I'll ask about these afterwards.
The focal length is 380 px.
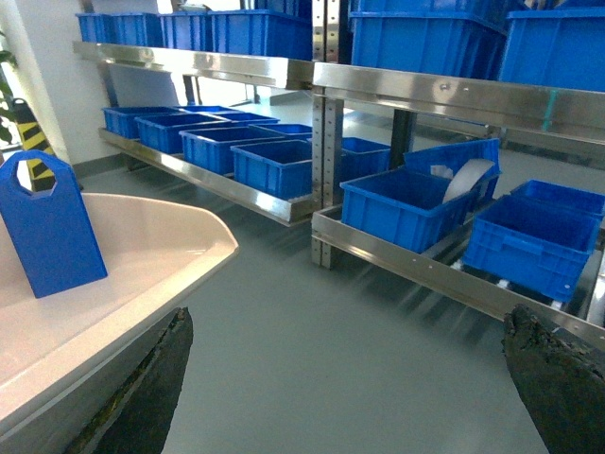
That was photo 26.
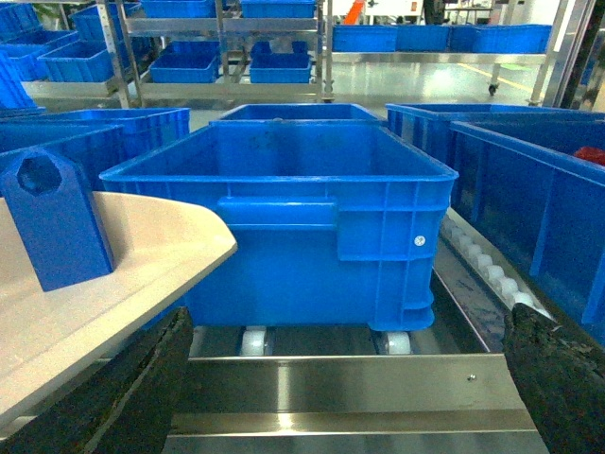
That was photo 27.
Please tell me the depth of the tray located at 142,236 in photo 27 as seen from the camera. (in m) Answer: about 0.31 metres
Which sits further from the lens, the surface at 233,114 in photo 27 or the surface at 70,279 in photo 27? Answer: the surface at 233,114 in photo 27
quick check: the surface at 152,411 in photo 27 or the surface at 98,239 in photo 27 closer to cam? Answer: the surface at 152,411 in photo 27
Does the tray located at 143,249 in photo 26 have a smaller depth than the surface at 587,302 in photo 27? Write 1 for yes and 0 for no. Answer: 1
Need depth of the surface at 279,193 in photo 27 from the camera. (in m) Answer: about 0.32 metres
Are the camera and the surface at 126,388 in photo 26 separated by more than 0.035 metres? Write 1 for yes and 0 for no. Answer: 1
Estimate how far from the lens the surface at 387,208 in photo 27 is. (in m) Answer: about 0.33 metres
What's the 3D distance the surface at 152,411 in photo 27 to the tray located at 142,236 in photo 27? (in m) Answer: about 0.26 metres
